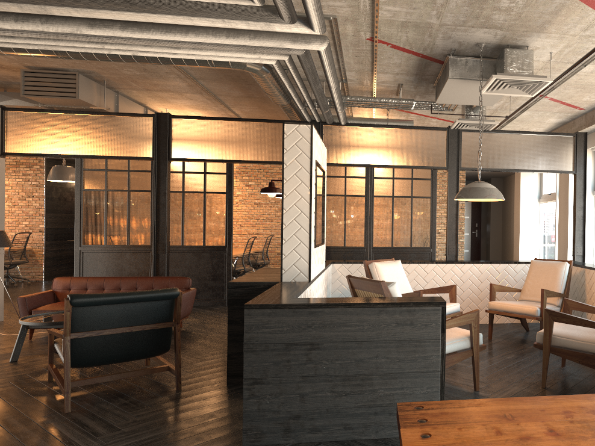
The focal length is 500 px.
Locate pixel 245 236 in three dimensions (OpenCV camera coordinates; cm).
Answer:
(-110, 32, 1229)

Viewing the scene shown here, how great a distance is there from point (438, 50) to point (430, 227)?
367 cm

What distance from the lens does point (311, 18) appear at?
11.8ft

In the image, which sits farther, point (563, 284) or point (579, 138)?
point (579, 138)

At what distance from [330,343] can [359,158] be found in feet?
14.8

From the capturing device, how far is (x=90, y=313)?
413 centimetres

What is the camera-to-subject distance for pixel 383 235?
8.19 m

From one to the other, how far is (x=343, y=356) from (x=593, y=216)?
6435mm

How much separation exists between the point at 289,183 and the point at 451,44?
217cm

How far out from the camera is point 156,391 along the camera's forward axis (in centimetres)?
431

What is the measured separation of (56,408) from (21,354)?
1.97 m

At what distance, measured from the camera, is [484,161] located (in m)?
6.95

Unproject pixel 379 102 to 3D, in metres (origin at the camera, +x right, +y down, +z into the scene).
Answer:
(1.02, -1.55, 6.46)

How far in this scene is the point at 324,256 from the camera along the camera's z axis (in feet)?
18.0

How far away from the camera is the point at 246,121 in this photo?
7422 mm

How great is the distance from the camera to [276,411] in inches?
122

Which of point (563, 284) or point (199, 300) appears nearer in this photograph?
point (563, 284)

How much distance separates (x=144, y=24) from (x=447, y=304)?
3659 millimetres

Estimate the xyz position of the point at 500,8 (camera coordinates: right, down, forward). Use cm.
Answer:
(161, -178, 386)

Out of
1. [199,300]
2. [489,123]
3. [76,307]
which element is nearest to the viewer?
[76,307]

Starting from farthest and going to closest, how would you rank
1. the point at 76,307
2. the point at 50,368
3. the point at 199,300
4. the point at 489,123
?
the point at 199,300, the point at 489,123, the point at 50,368, the point at 76,307

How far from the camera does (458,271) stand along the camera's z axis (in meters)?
6.27
